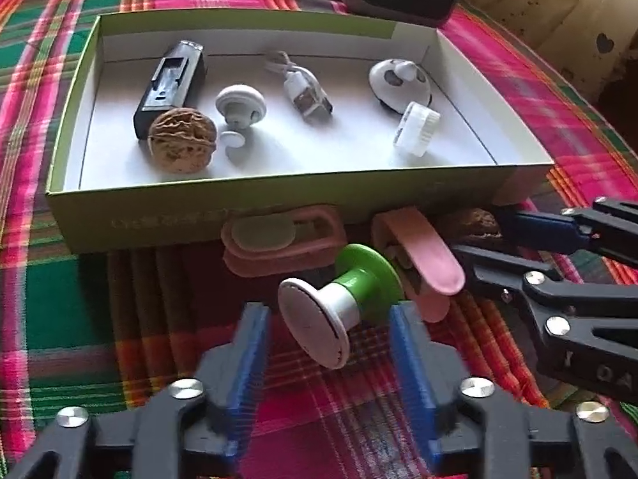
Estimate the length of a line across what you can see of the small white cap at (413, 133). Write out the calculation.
Actual span ≈ 2.7 cm
Edges: (406, 152), (426, 106)
Span in the image = √((426 − 406)² + (152 − 106)²) = 50 px
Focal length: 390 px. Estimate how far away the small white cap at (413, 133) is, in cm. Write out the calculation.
Depth = focal length × actual span ÷ span in the image = 390 × 2.7 ÷ 50 = 21.1 cm
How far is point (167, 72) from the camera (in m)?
0.18
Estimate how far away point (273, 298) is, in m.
0.15
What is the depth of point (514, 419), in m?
0.07
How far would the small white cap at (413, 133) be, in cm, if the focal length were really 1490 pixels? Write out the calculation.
Depth = focal length × actual span ÷ span in the image = 1490 × 2.7 ÷ 50 = 80.5 cm
